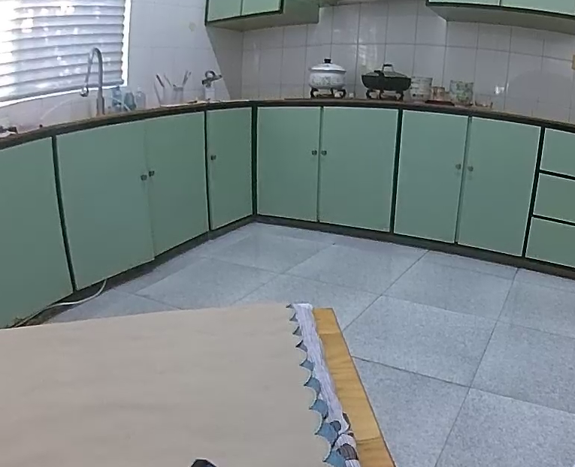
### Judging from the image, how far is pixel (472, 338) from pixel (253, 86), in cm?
254.2

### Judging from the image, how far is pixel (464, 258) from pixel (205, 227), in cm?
141.3

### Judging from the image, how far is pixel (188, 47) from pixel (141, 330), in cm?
272.0

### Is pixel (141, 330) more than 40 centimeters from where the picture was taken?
Yes.

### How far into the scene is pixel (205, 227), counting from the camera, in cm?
256.5

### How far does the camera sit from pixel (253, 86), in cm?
333.7

